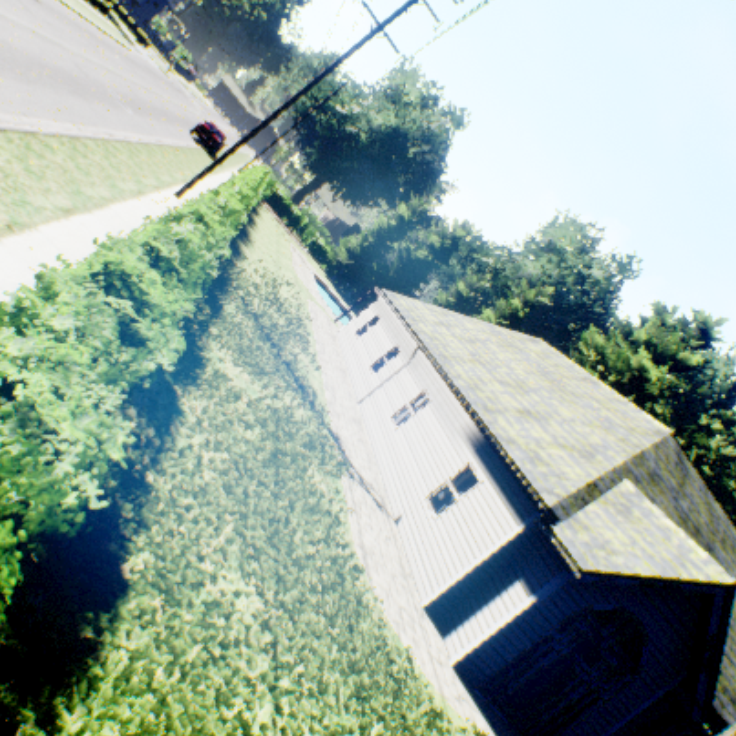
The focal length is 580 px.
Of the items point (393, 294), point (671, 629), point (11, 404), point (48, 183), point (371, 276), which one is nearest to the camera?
point (11, 404)

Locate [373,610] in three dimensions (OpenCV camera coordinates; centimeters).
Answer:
(11, 410, 1057)

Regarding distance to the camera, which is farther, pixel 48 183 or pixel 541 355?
pixel 541 355

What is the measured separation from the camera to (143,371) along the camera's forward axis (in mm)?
4942

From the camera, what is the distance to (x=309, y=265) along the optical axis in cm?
4651

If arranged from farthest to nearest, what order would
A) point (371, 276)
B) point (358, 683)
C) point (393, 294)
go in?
point (371, 276)
point (393, 294)
point (358, 683)

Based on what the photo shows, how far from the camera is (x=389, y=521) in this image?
15502mm

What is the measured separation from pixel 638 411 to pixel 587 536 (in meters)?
9.42

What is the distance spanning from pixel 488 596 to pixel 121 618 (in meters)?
9.16

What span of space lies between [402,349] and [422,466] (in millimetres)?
8004

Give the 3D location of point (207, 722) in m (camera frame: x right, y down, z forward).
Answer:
(-1.41, 3.08, 5.56)

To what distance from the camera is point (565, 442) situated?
15.9 m

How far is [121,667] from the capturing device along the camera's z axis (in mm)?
5159

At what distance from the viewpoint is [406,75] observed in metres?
69.0

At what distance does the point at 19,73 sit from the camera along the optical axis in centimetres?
1377

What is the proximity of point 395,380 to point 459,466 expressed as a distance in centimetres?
702

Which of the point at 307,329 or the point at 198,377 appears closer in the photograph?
the point at 198,377

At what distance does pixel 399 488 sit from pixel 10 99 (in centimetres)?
1336

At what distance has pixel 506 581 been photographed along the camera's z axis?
12818 millimetres

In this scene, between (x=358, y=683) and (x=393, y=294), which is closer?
(x=358, y=683)

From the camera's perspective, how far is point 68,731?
446 cm

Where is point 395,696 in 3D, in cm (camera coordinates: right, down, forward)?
(42, 472, 909)

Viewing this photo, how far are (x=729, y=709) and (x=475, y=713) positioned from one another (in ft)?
28.2
